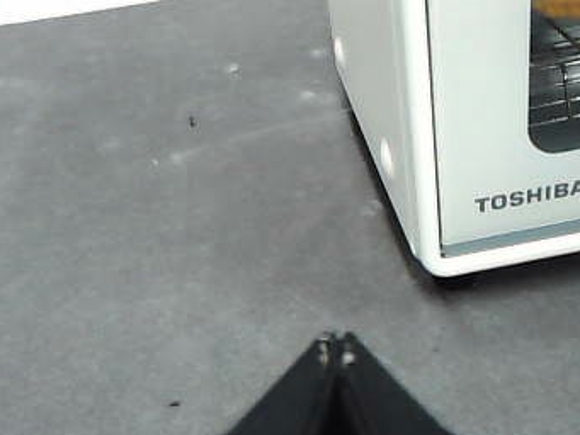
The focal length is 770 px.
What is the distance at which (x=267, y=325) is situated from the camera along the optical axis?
0.316 meters

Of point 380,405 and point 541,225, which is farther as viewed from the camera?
point 541,225

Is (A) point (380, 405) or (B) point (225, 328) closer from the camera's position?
(A) point (380, 405)

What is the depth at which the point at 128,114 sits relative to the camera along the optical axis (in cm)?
50.5

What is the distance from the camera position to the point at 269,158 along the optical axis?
0.430 meters

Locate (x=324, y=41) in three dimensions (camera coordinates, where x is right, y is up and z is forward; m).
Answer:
(0.025, 0.129, 0.564)

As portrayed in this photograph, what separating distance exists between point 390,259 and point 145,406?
0.395 ft

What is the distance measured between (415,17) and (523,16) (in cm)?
3.4

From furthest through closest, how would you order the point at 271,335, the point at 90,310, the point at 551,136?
the point at 90,310 → the point at 271,335 → the point at 551,136

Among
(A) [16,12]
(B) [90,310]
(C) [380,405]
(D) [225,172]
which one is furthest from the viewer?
(A) [16,12]

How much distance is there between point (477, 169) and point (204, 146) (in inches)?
8.78

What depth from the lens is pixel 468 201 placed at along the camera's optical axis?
0.888ft

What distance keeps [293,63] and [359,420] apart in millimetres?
460

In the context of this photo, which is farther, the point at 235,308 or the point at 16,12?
the point at 16,12

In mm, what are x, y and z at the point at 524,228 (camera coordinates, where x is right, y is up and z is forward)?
(86, -4, 280)

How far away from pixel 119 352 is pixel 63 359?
23 millimetres

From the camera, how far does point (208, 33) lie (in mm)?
618

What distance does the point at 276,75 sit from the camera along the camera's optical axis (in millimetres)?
525

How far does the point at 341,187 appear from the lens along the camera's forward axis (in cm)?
39.3

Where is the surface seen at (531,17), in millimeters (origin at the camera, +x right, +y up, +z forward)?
(76, 63, 238)

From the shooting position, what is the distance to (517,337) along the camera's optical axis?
288mm

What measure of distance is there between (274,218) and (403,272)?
3.11 inches

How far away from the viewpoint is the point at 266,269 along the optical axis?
0.346 m
